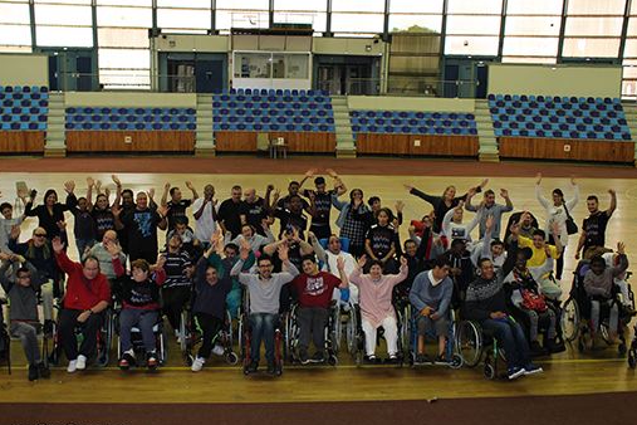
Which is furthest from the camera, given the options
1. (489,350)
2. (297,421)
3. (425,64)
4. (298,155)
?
(425,64)

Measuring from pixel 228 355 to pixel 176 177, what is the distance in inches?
582

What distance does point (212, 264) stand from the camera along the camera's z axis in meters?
7.23

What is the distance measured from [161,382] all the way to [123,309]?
101 centimetres

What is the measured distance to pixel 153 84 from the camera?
3115 centimetres

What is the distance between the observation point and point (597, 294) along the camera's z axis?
735 centimetres

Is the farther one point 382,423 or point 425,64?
point 425,64

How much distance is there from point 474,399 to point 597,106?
30.2m

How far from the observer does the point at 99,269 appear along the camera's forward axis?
6657mm

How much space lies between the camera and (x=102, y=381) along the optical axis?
6178 mm

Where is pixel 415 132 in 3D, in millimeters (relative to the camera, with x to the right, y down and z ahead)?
(5062, -4184, 30010)

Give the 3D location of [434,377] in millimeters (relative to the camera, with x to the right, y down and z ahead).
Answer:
(1324, 1896, 6551)

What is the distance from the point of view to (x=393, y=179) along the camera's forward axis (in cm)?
2241

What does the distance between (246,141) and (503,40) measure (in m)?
17.1

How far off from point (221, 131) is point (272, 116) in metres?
2.82

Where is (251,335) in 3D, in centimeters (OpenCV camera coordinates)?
(-78, 143, 661)

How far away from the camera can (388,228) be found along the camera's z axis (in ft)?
27.1

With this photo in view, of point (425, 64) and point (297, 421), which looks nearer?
point (297, 421)

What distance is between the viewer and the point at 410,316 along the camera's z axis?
274 inches

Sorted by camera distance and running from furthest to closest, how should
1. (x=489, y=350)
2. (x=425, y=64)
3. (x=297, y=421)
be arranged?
1. (x=425, y=64)
2. (x=489, y=350)
3. (x=297, y=421)

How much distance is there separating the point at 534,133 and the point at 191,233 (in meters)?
25.7

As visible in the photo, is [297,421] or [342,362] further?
[342,362]

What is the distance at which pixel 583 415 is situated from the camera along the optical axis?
5796 millimetres
